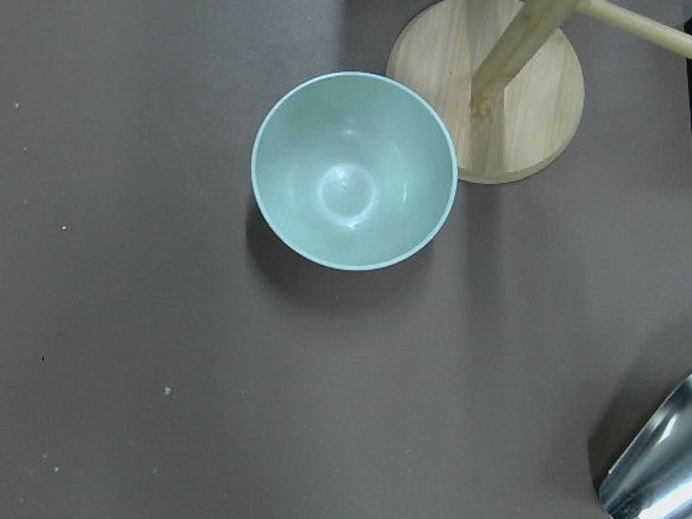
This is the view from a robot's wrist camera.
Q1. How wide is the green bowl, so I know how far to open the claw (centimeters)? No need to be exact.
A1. 13

